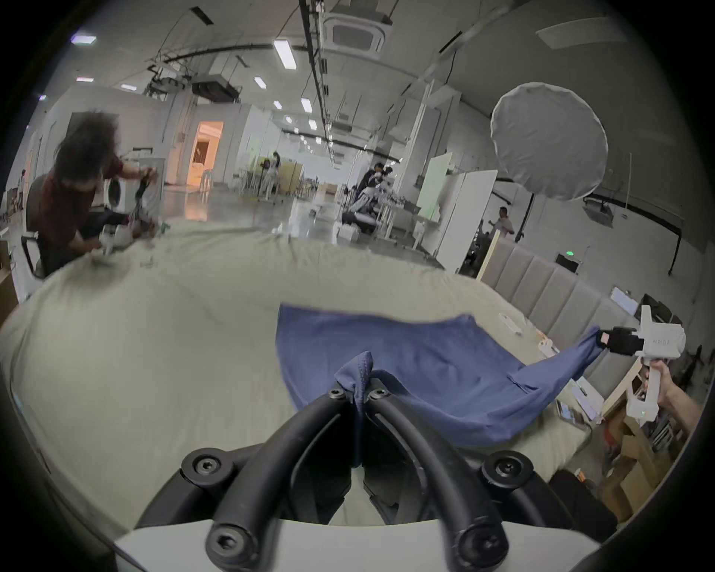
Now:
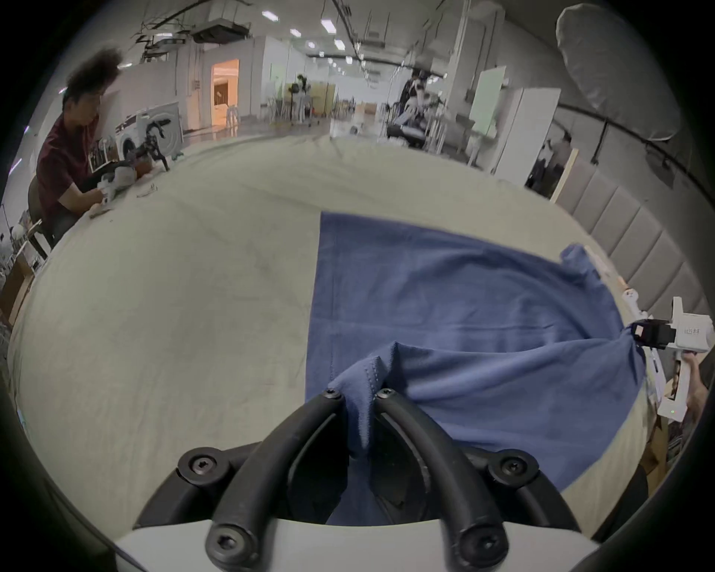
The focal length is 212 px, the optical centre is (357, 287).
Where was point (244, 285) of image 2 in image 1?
[239, 350]
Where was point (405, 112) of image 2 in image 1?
[360, 199]
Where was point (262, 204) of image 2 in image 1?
[243, 302]
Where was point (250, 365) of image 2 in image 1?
[245, 385]
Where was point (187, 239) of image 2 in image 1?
[199, 318]
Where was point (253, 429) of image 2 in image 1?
[247, 409]
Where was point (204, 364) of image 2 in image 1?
[222, 383]
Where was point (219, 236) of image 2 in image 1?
[220, 320]
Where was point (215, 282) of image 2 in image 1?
[223, 347]
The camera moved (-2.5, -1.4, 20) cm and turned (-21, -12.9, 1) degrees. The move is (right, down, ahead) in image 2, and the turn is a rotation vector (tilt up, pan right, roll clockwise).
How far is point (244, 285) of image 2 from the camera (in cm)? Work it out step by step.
Same point in image 1: (239, 350)
Lens distortion: too large to triangulate
Estimated depth ~ 16.2 cm
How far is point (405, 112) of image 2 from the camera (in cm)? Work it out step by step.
Same point in image 1: (360, 199)
Lens distortion: too large to triangulate
Estimated depth ~ 280.3 cm
